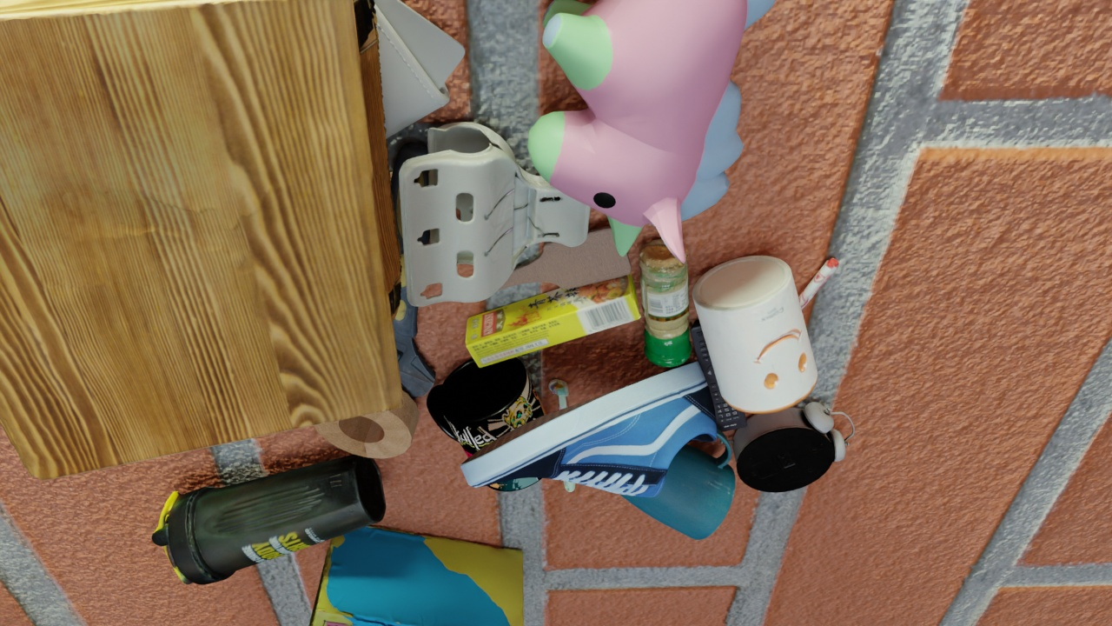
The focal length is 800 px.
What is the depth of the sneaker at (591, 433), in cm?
66.4
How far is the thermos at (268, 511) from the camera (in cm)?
79.6
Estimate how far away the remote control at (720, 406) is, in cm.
74.0
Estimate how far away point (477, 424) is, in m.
0.692
